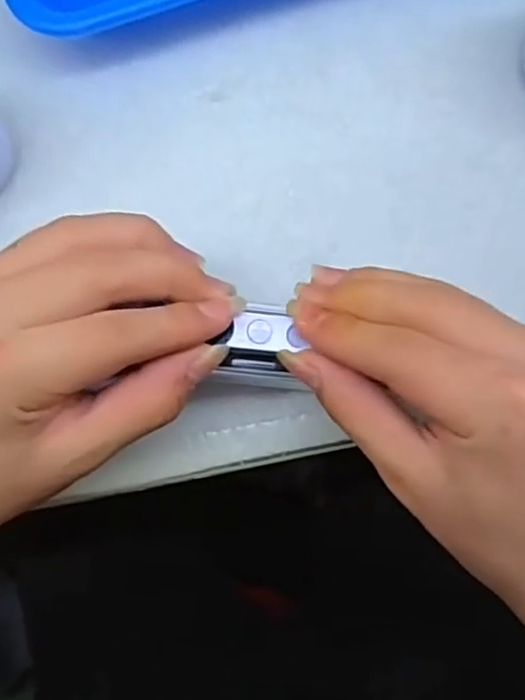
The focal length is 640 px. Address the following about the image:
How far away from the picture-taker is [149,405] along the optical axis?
23.1 cm

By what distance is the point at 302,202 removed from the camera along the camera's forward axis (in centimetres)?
30.8

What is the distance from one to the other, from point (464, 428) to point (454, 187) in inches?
5.84

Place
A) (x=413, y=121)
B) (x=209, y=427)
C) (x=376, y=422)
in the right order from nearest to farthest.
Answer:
(x=376, y=422), (x=209, y=427), (x=413, y=121)

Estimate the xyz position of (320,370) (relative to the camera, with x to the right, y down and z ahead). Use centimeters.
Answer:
(2.2, 0.9, 23.4)

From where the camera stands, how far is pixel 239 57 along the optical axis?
32.4 cm

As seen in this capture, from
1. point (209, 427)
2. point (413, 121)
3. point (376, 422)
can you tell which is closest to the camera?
point (376, 422)

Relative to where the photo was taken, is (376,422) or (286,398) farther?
(286,398)

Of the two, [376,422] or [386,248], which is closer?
[376,422]

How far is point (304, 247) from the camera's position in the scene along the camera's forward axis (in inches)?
11.89

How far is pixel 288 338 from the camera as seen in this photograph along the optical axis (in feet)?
0.794

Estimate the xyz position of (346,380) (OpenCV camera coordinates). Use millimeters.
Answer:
(31, 12, 230)

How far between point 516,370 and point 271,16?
8.91 inches

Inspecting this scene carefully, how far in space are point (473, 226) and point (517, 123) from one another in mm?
57

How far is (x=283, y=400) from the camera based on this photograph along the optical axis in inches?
11.31

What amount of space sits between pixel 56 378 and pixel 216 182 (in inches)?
5.59

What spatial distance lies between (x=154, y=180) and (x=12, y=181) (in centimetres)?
6.6

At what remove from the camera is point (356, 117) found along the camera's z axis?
0.318 m

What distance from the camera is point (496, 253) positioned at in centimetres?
29.4

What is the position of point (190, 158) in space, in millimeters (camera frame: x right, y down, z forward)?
(-32, -88, 313)

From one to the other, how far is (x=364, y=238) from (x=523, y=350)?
0.120 metres

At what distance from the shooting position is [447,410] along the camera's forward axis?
0.202m

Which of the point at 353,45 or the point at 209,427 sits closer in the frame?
the point at 209,427
